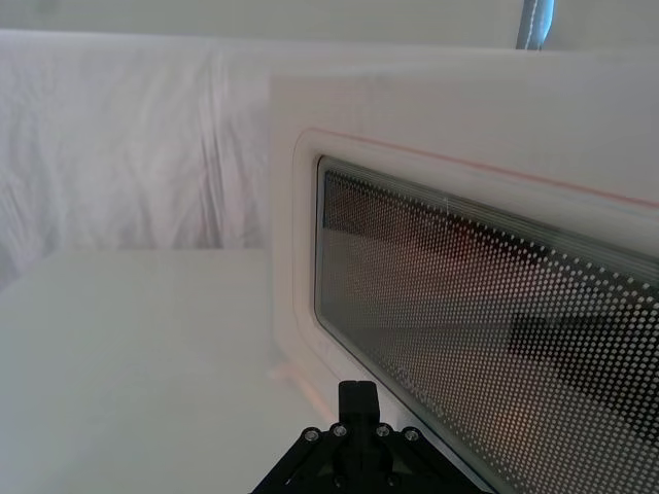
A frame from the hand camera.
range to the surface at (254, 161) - 0.652 m
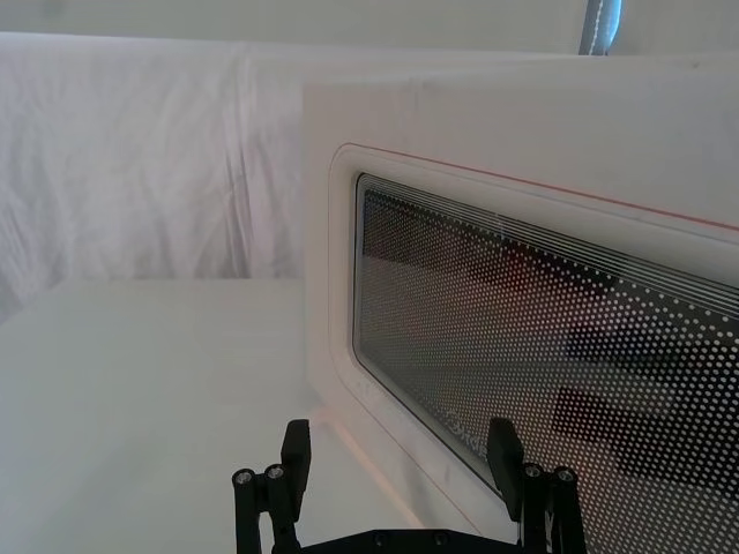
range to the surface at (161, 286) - 0.603 m
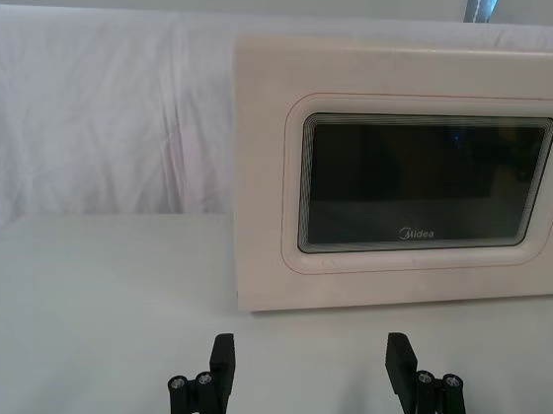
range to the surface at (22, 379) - 0.319 m
